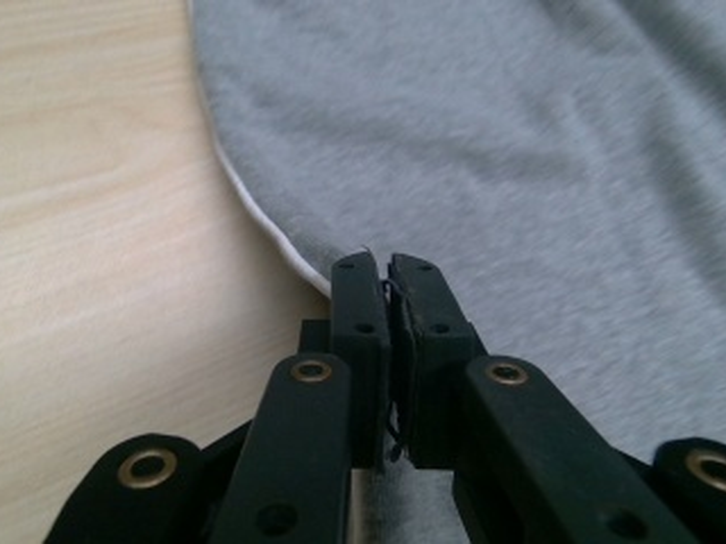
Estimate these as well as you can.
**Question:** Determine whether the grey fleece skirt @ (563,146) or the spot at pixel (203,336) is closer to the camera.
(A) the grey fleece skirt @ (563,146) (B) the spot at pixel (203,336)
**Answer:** (B) the spot at pixel (203,336)

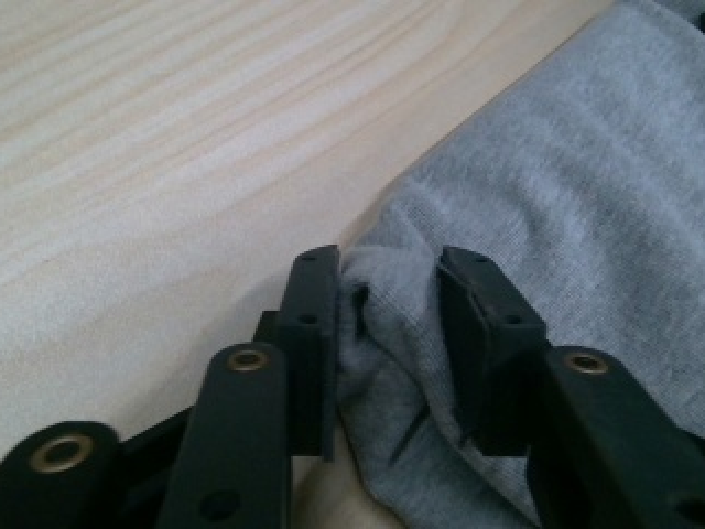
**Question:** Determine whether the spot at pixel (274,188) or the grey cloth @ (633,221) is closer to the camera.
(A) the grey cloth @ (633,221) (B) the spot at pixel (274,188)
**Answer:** (A) the grey cloth @ (633,221)

